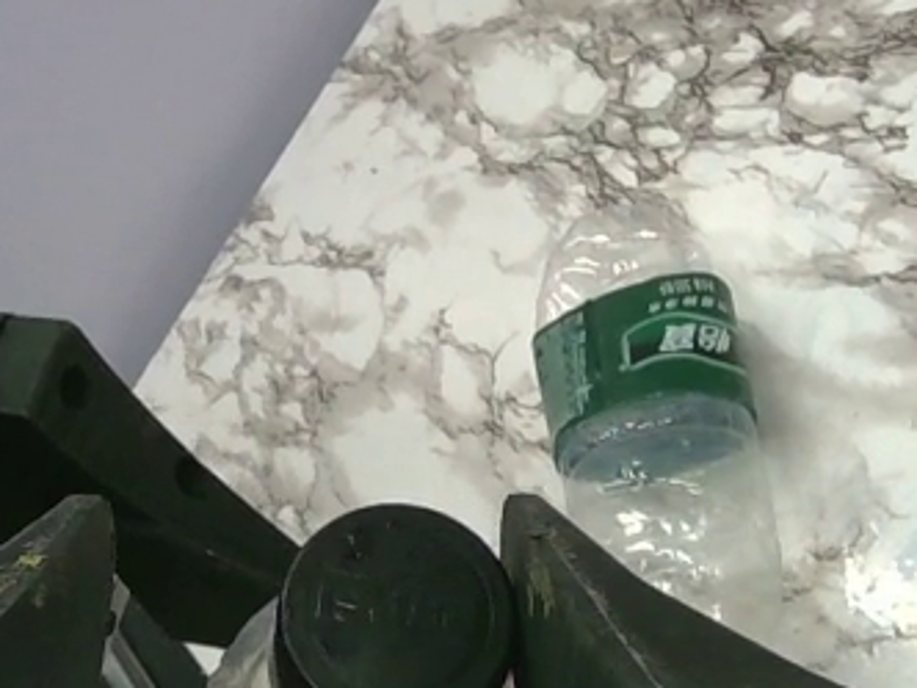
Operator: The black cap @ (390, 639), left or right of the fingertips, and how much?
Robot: right: 1.1cm
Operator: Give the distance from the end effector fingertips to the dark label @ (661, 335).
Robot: 25.9cm
